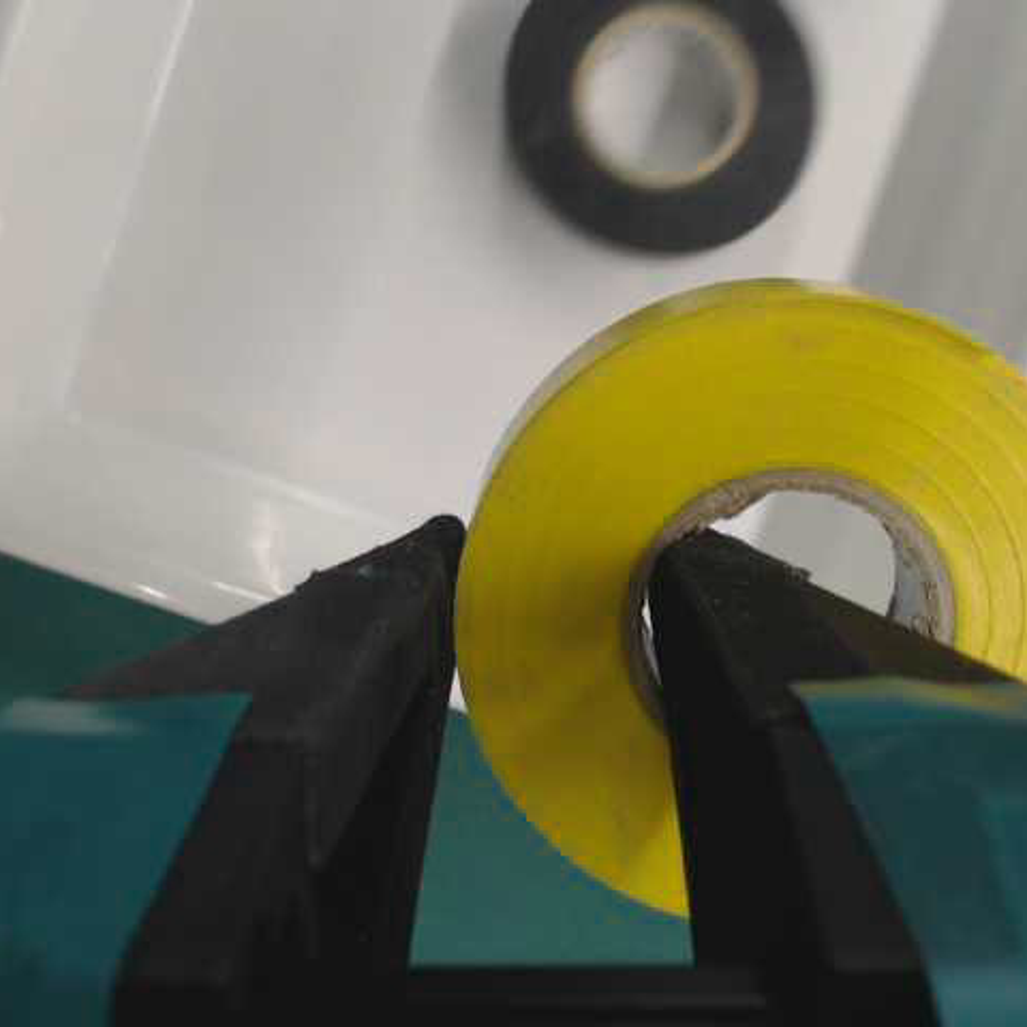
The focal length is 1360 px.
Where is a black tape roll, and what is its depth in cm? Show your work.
Pixel: (700, 212)
Endpoints: (508, 126), (811, 126)
Size in pixels = 811 − 508 = 303 px
True size ≈ 6.3 cm
Distance = focal length × true size / size in pixels = 1360 × 6.3 / 303 = 28.3 cm
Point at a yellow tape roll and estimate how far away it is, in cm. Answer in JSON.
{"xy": [743, 379], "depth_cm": 13.2}
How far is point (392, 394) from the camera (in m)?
0.306
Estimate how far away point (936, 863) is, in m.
0.072
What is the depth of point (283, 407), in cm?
30.6
